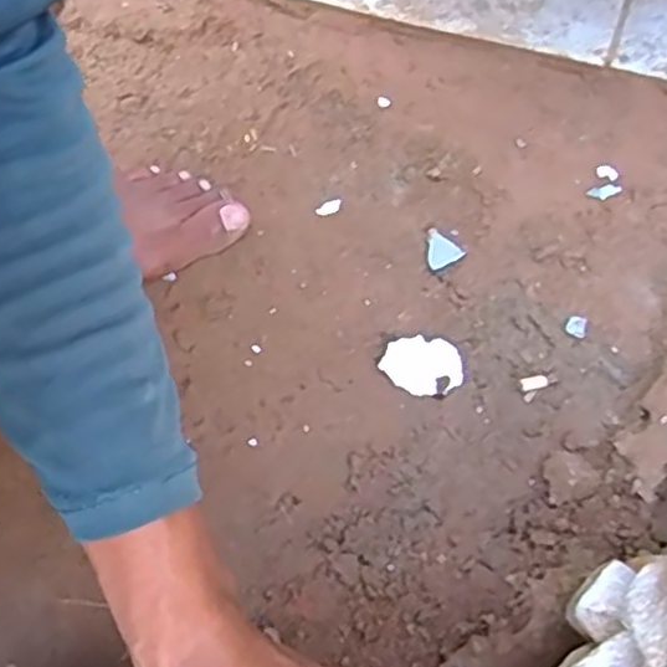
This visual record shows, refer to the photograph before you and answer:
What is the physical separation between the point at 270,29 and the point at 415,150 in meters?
0.171

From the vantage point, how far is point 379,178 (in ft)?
2.044

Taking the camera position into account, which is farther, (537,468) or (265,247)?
(265,247)

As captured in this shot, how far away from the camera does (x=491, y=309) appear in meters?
0.575

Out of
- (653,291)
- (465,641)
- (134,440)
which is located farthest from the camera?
(653,291)

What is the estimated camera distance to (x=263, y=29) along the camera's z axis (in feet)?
2.229

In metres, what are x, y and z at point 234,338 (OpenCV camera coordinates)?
(-0.065, 0.002, 0.557)

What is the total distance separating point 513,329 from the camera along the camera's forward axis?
56.8cm

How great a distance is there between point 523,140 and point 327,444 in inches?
10.65

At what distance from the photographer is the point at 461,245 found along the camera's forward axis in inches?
23.38

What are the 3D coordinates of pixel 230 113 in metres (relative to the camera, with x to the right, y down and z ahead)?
(-0.081, -0.174, 0.647)

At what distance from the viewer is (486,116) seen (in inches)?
24.59

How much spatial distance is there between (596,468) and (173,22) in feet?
1.608

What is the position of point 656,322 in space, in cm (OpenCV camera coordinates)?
(21.7, -0.8, 54.8)

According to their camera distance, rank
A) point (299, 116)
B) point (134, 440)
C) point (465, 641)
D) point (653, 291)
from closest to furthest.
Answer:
point (134, 440) → point (465, 641) → point (653, 291) → point (299, 116)

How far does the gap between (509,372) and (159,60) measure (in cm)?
38.5

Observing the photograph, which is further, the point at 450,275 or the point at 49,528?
the point at 450,275

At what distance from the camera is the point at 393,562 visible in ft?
1.607

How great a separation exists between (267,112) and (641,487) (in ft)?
1.261

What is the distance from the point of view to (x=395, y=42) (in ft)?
2.164

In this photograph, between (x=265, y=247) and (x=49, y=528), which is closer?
(x=49, y=528)

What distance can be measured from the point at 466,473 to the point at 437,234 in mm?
177

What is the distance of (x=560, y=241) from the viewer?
1.919 feet
